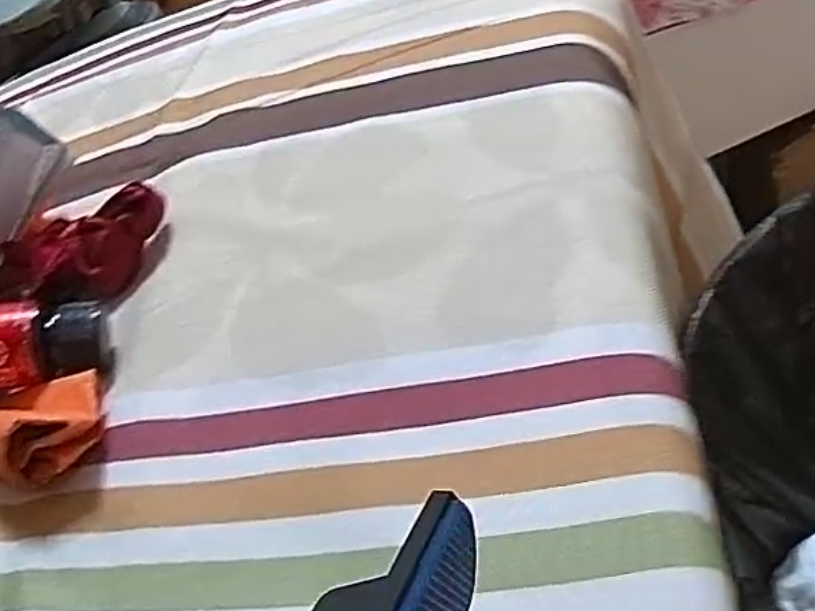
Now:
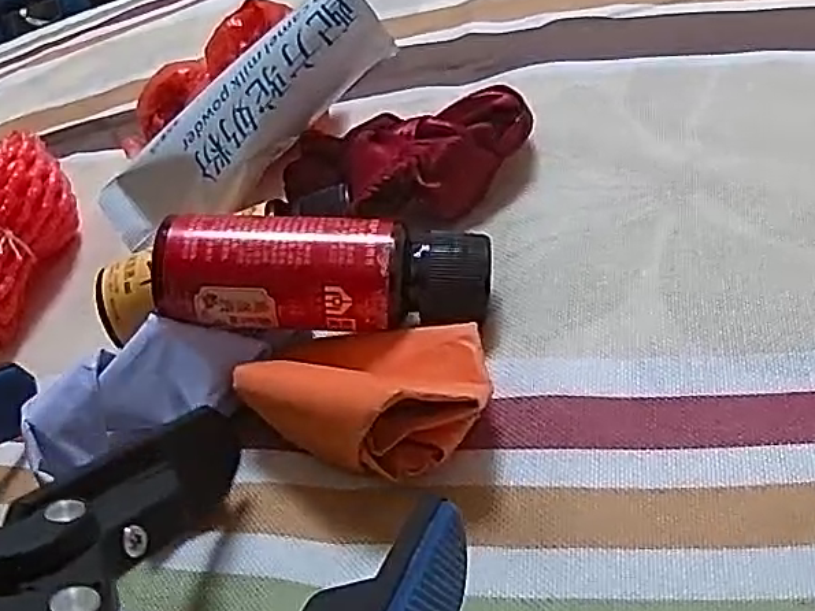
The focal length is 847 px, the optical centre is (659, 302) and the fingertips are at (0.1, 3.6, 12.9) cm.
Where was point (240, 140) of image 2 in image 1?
out of view
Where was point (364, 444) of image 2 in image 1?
[7, 461]
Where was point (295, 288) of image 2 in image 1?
out of view
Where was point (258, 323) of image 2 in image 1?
out of view
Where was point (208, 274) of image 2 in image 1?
out of view
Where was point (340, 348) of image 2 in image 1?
[17, 399]
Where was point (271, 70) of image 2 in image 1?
out of view
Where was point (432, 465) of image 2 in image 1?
[53, 474]
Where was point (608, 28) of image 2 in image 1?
[258, 115]
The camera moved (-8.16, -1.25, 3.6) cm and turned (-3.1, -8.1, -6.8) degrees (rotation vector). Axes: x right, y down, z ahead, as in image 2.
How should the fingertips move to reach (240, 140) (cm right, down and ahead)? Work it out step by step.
Match in image 1: out of view, so can't triangulate
Estimated depth: about 18.7 cm
Right of the camera: about -10.3 cm
Down from the camera: about -4.0 cm
From the fingertips = (right, down, depth) - fingertips = (-10.3, -4.0, 18.7) - (0.1, 3.6, 12.9) = (-10.4, -7.6, 5.8) cm
Would closing now pinch that exact spot? no
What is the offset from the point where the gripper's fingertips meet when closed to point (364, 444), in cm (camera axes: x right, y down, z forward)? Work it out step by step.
Match in image 1: (7, 461)
Lens distortion: too large to triangulate
Estimated depth: about 13.7 cm
Right of the camera: about -5.0 cm
Down from the camera: about 2.4 cm
From the fingertips = (right, down, depth) - fingertips = (-5.0, 2.4, 13.7) - (0.1, 3.6, 12.9) = (-5.1, -1.2, 0.8) cm
Would closing now pinch that exact spot? no
